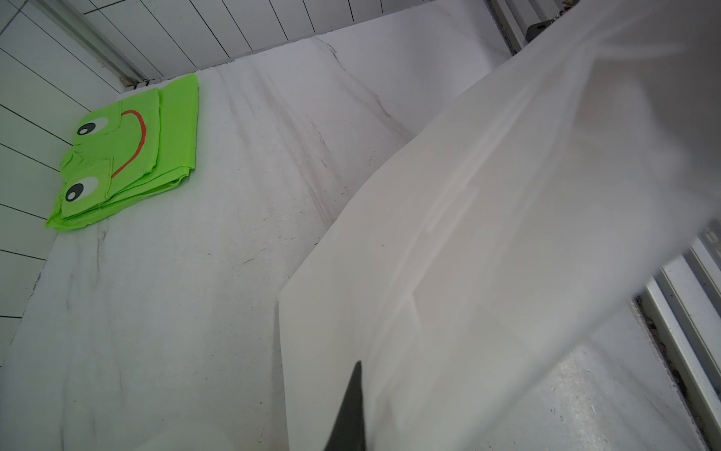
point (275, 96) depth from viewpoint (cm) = 38.6
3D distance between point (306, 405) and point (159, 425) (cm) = 15.5
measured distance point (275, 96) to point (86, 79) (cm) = 38.9
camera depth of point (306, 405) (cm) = 21.4
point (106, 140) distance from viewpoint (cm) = 39.8
